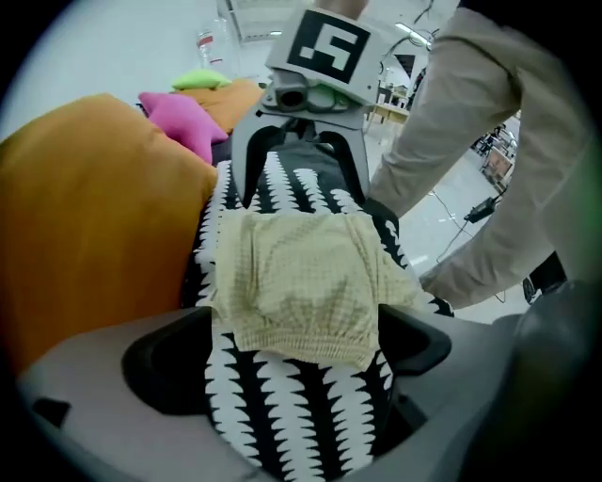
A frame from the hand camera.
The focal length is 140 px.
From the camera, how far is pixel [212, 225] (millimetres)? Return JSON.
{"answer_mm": 210}
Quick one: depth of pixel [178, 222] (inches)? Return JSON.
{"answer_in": 6.6}
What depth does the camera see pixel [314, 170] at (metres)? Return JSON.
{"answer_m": 0.339}
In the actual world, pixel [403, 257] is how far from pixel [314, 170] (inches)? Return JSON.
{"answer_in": 11.0}
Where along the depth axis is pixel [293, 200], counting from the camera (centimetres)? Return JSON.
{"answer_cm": 26.5}
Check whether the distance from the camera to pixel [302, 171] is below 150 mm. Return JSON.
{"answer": false}
